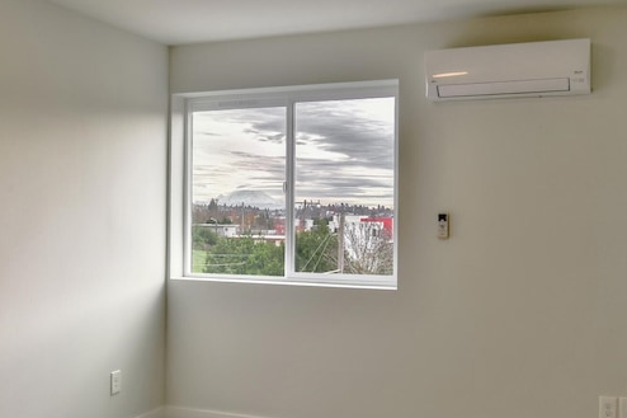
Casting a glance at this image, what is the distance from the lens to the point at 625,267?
10.6 feet

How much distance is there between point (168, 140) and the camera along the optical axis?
13.6 feet

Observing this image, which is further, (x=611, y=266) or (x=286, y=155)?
(x=286, y=155)

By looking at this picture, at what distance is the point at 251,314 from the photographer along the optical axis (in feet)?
12.8

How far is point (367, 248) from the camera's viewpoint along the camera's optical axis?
3.82 metres

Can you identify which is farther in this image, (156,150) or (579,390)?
(156,150)

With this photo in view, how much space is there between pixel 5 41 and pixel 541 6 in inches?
97.1

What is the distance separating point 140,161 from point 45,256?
893 mm

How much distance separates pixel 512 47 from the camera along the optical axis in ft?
10.8

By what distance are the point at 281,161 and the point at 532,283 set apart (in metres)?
1.58

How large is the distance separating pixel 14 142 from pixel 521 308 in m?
2.52

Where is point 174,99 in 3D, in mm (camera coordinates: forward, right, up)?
(4164, -846, 663)

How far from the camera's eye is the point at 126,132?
149 inches

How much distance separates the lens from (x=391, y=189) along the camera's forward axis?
379cm

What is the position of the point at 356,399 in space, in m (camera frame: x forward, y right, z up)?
(3.68, 0.23, -1.03)

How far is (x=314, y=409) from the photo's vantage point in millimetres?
3761

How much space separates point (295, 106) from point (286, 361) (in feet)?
4.83

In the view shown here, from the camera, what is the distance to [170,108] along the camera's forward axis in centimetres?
415

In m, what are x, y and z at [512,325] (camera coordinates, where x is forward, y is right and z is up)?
(3.39, 0.99, -0.58)

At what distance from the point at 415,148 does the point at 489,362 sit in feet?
3.79

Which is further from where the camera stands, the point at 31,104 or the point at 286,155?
the point at 286,155
